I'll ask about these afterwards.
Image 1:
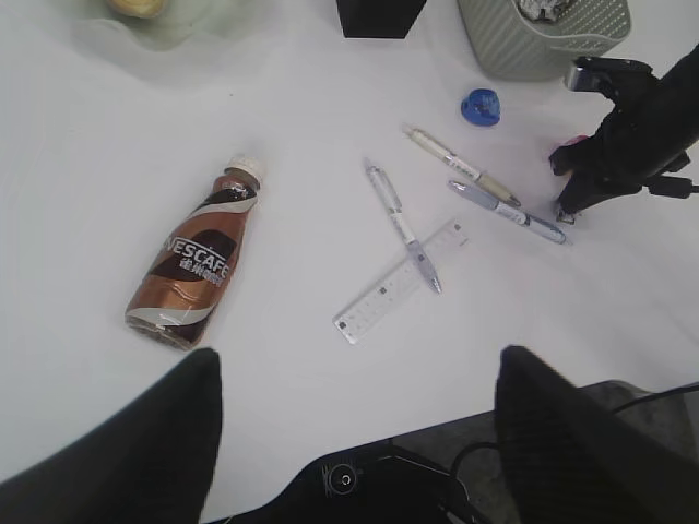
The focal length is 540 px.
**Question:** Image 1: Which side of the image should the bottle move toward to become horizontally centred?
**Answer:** Right.

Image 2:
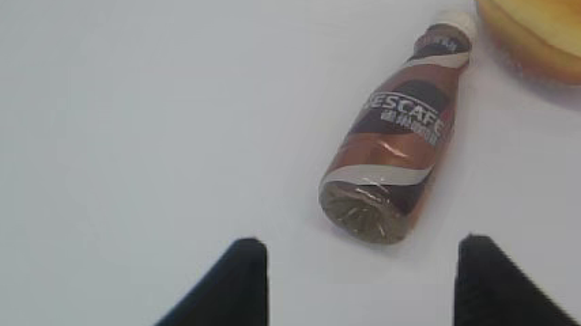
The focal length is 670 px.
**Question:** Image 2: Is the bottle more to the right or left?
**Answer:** Right.

